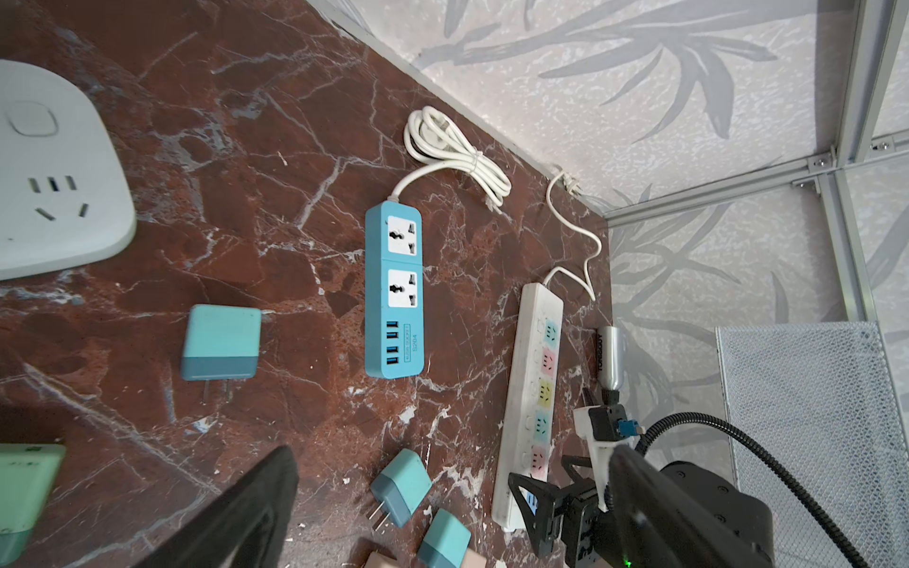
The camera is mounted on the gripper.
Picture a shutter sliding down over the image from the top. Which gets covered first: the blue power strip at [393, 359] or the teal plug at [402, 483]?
the blue power strip
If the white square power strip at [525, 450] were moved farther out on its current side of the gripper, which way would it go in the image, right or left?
right
